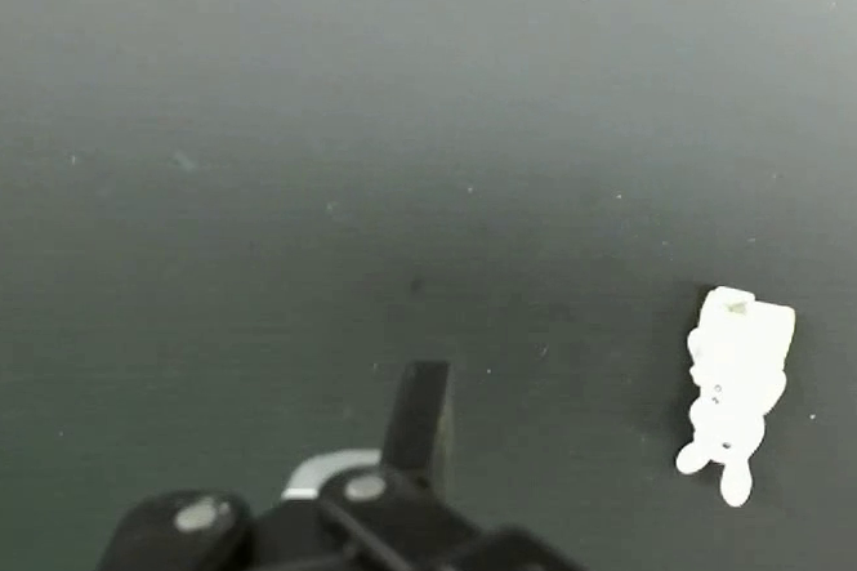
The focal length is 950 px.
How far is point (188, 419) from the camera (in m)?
0.472
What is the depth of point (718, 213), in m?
0.411
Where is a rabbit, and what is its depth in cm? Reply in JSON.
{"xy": [740, 361], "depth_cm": 40.1}
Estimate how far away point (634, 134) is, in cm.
40.3
